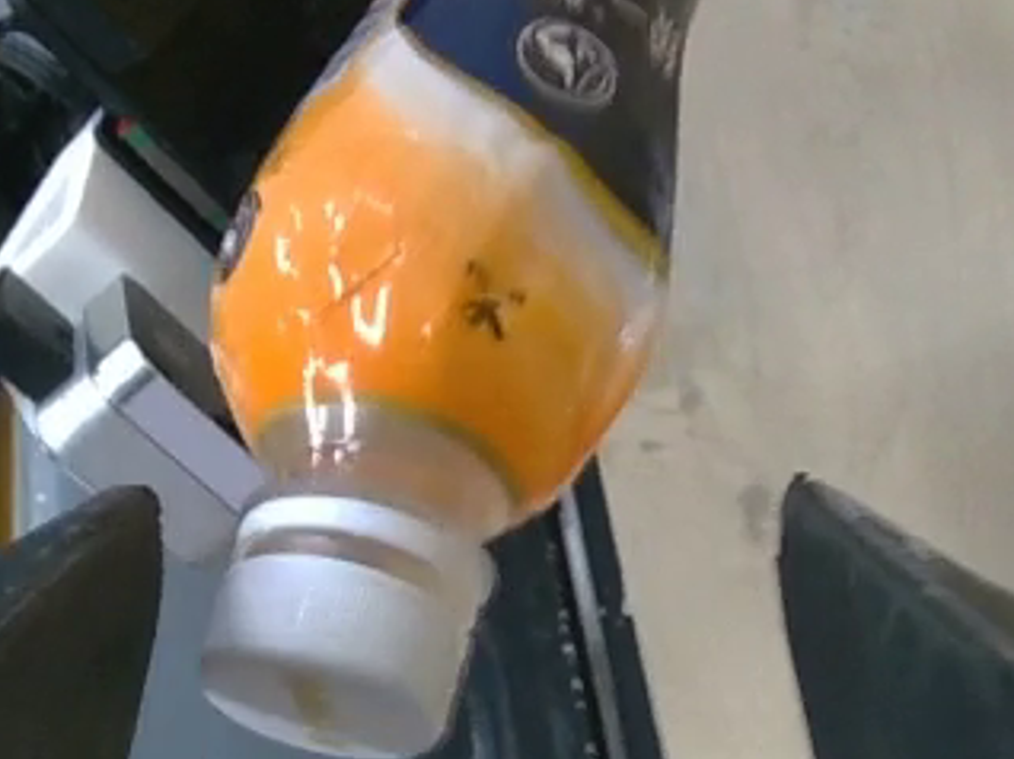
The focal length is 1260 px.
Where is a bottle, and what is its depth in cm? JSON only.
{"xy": [444, 250], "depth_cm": 16.6}
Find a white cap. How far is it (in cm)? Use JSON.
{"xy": [352, 601], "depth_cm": 15.2}
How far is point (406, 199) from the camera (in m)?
0.168
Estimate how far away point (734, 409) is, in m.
0.491
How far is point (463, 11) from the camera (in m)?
0.184
